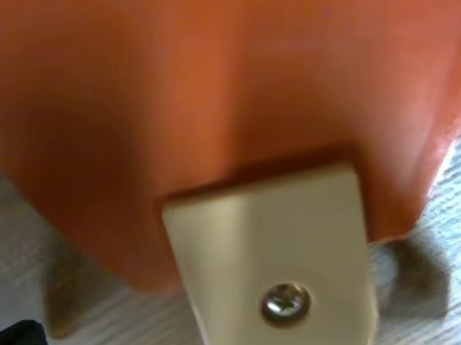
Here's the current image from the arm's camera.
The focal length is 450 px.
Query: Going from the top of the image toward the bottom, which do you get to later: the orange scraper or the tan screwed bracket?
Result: The tan screwed bracket
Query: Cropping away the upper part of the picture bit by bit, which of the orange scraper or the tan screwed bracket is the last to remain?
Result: The tan screwed bracket
